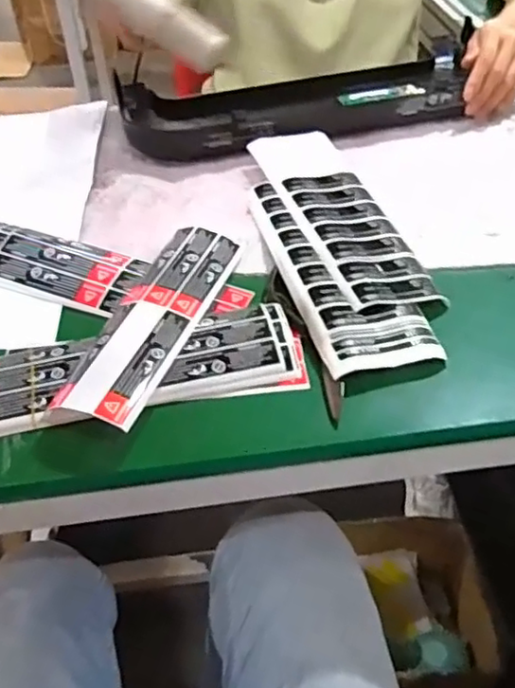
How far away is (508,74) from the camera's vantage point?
737 millimetres

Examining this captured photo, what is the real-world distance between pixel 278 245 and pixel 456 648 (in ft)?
2.686

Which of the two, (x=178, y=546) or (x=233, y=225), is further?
(x=178, y=546)

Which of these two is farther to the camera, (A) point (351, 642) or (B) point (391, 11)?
(B) point (391, 11)

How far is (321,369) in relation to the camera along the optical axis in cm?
49.9

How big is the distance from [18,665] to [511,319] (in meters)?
0.524

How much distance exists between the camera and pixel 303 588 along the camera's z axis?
0.528m

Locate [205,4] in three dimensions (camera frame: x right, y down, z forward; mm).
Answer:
(-83, -537, 1003)

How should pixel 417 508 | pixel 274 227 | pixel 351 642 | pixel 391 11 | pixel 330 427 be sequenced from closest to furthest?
1. pixel 330 427
2. pixel 351 642
3. pixel 274 227
4. pixel 391 11
5. pixel 417 508

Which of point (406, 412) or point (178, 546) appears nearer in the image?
point (406, 412)

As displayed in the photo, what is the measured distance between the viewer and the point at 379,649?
1.681 feet

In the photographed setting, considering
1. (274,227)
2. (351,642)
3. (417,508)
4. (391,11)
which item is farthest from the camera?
(417,508)

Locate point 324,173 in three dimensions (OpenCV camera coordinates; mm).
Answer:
(70, -180, 675)

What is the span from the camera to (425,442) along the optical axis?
1.549 feet

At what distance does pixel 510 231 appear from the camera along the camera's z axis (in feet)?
2.047

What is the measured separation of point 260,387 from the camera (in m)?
0.490

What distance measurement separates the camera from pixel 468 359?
0.521 metres

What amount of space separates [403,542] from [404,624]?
0.573 feet

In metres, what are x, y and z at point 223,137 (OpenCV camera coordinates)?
(-0.038, -0.228, 0.703)

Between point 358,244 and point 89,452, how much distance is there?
29.8 centimetres

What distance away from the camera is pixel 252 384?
1.596 feet

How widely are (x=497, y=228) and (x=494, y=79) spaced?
0.723ft

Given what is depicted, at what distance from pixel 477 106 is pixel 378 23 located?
0.346 m
